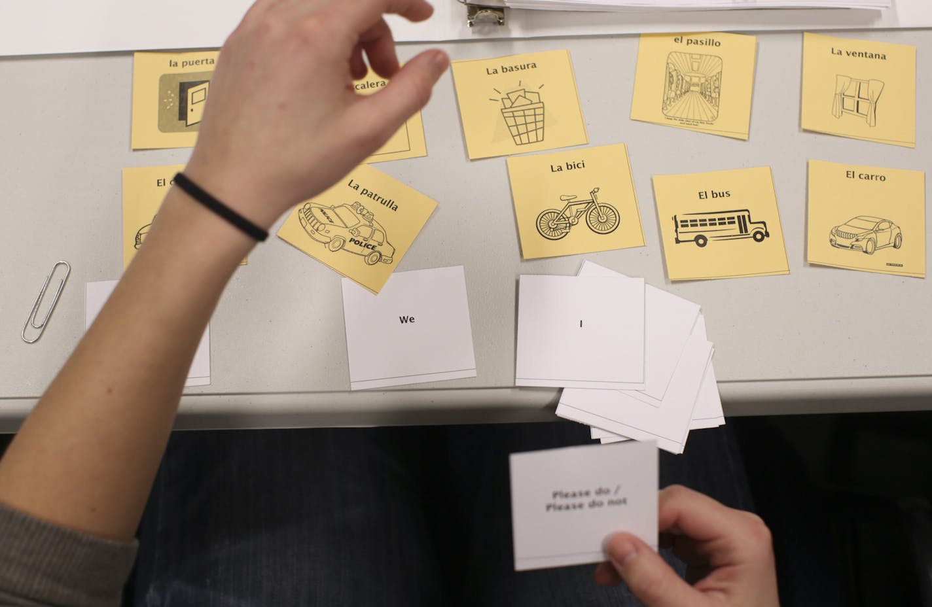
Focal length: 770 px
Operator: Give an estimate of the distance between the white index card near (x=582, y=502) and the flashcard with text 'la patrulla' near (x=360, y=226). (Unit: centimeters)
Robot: 21.5 centimeters
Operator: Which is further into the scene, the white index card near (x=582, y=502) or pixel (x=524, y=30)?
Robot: Pixel (x=524, y=30)
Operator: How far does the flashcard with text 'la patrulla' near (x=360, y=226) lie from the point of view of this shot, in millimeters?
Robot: 466 millimeters
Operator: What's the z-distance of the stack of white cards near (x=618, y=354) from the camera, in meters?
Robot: 0.443 meters
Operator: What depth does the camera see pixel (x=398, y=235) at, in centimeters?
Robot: 46.5 centimeters
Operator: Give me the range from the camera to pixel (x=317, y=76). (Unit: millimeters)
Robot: 354 millimeters
